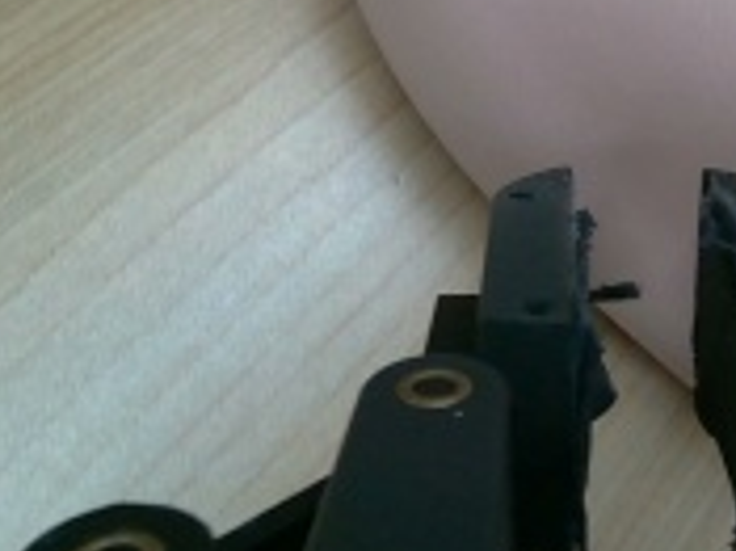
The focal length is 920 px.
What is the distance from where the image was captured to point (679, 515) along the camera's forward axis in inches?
5.35

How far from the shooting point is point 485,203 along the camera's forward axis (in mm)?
149

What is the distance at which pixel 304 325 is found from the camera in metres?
0.141

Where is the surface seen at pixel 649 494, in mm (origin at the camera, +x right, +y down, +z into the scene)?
(43, 34, 137)

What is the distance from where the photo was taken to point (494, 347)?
0.079 m

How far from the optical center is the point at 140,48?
15.2cm

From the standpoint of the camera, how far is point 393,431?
0.070 metres

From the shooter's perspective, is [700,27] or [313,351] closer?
[700,27]

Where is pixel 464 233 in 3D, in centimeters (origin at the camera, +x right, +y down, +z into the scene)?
(1.6, -0.7, 14.7)

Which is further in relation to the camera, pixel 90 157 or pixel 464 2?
pixel 90 157

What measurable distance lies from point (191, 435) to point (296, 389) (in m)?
0.015

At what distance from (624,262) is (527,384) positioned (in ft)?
0.157

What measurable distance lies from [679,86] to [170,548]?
0.066m

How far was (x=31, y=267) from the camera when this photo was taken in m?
0.141

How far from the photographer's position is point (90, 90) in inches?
5.89

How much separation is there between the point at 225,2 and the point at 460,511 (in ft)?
0.379

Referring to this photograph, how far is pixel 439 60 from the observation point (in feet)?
0.411

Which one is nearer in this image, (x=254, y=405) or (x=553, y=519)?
(x=553, y=519)

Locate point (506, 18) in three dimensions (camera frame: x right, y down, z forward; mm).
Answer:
(17, -31, 110)

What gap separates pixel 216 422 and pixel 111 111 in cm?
5.1

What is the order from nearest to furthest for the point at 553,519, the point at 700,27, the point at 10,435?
the point at 553,519 < the point at 700,27 < the point at 10,435

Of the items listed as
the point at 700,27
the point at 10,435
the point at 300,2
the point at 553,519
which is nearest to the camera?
the point at 553,519
